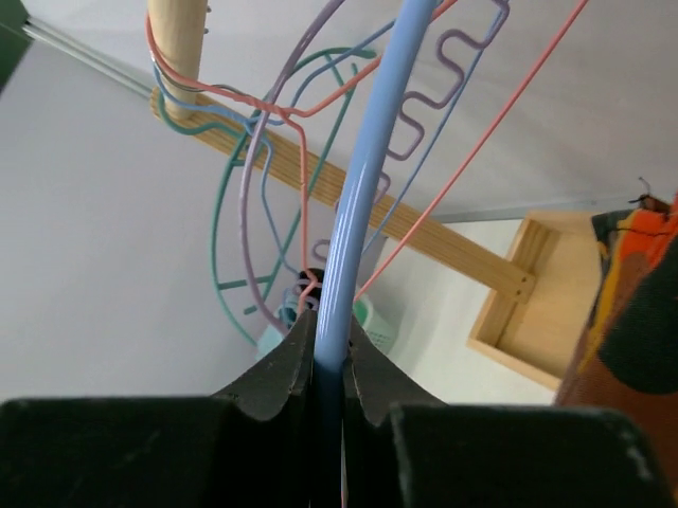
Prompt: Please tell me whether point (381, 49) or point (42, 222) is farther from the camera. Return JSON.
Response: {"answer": "point (42, 222)"}

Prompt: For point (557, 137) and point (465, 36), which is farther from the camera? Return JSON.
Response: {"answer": "point (557, 137)"}

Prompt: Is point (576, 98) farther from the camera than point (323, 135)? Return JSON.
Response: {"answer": false}

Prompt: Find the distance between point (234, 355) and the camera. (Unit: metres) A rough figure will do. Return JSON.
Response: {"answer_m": 1.07}

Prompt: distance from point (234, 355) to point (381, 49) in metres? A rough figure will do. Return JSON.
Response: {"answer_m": 0.82}

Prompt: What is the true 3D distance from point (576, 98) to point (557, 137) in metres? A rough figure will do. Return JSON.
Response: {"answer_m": 0.08}

